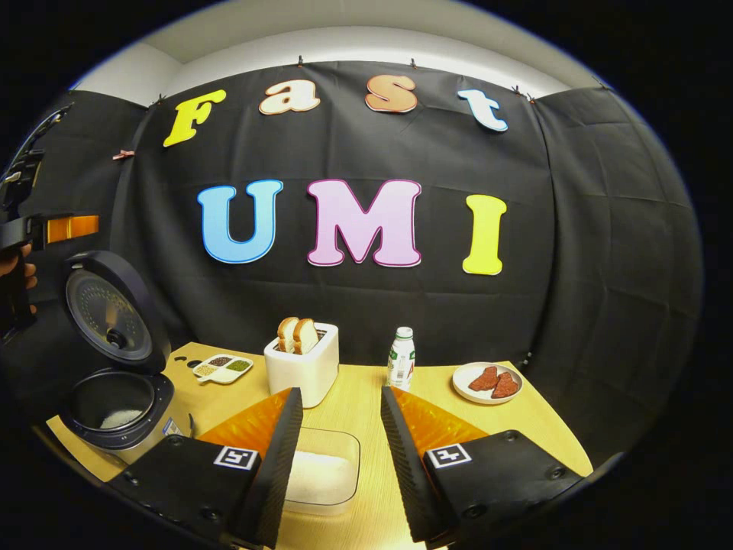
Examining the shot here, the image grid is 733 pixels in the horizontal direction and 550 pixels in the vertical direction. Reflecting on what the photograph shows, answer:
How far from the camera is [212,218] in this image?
0.711 metres

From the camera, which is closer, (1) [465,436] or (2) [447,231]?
(1) [465,436]

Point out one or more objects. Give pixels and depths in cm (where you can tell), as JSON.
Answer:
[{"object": "small divided dish", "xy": [222, 368], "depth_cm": 57.4}, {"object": "rice cooker", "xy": [114, 397]}, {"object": "wooden table", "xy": [354, 406], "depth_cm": 50.6}, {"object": "small bottle", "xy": [401, 357], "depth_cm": 53.3}]

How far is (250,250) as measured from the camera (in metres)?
0.747

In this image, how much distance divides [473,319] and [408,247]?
1.231 feet

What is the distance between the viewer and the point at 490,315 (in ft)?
2.657

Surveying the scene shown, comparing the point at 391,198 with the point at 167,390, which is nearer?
the point at 167,390

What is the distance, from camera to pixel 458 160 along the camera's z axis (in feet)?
2.444

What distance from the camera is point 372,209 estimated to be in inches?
29.86

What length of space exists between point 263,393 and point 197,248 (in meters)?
0.607

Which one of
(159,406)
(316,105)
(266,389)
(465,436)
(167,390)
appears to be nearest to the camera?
(465,436)

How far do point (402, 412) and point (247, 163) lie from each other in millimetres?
908

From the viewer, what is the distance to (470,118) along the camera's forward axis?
0.723m

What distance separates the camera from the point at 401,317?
0.800 meters

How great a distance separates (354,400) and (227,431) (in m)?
0.530

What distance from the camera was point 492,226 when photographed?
773 mm

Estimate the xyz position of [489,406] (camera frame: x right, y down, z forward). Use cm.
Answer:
(31.6, 35.9, 46.7)

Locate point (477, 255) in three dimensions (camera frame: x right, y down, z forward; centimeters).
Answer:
(38.5, -7.7, 78.3)
